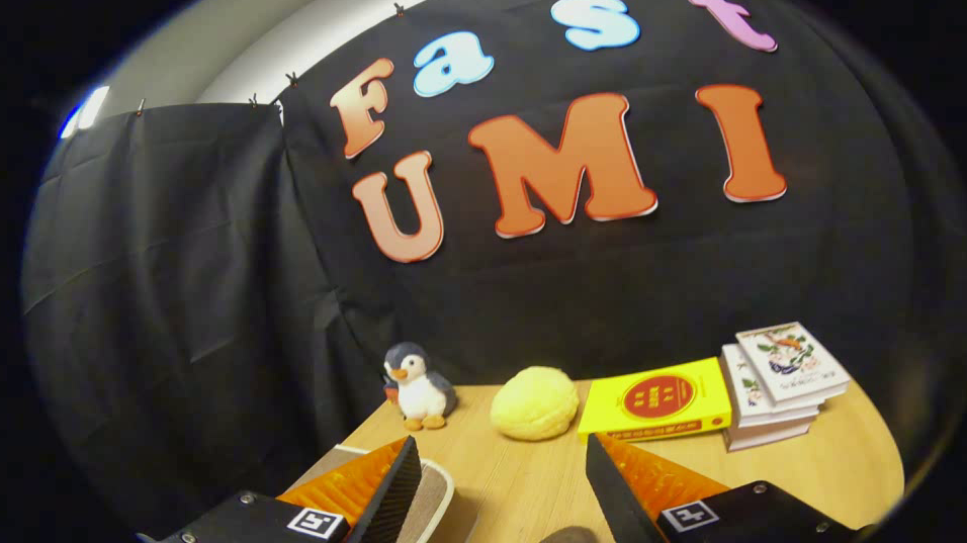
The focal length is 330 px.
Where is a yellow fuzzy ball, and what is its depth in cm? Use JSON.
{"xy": [535, 401], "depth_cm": 55.6}
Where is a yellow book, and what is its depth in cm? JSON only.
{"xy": [670, 401], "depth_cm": 47.4}
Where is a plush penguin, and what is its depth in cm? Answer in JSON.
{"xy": [427, 394], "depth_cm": 69.3}
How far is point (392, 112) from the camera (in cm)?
73.7
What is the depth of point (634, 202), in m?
0.61
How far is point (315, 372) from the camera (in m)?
0.95
